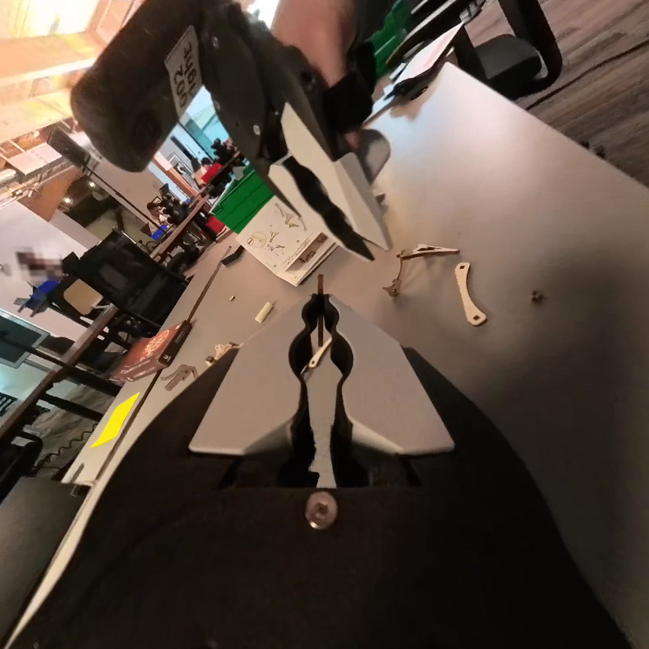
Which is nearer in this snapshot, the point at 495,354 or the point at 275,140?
the point at 495,354

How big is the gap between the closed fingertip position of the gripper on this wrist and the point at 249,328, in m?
0.227

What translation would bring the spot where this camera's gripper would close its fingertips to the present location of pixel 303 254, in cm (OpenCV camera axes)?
(-2.9, -8.0, 21.6)

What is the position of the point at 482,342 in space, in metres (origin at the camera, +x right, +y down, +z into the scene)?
(0.090, 0.010, 0.154)

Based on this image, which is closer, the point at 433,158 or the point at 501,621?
the point at 501,621

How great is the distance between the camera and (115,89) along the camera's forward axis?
0.130 m

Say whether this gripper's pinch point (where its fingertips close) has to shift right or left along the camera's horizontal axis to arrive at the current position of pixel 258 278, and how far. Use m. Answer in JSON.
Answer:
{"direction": "left", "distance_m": 0.111}

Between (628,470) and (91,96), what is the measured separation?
0.880 ft

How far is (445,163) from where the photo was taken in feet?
0.975

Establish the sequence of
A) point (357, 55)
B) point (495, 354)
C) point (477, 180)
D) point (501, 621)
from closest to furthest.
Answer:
point (501, 621), point (495, 354), point (357, 55), point (477, 180)

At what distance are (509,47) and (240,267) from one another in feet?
3.891

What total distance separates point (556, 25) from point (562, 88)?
1.007m

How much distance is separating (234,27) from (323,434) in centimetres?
23.5

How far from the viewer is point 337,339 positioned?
10.5cm

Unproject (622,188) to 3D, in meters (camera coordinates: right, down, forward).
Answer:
(0.173, -0.079, 0.157)

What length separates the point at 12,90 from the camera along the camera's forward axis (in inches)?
161.39

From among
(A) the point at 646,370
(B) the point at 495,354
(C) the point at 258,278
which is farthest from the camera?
(C) the point at 258,278

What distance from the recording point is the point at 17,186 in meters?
4.742

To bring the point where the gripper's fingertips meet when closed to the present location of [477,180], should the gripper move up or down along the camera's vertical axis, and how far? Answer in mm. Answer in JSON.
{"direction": "up", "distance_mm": 115}

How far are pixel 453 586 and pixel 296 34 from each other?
24.5cm

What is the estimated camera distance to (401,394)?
0.258ft

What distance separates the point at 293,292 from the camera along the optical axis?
1.111ft

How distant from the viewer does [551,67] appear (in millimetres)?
795

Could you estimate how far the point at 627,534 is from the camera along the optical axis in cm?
8.8

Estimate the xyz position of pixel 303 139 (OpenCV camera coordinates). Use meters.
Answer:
(-0.012, -0.108, 0.158)

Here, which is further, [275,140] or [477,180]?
[477,180]

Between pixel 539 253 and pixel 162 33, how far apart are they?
0.786 ft
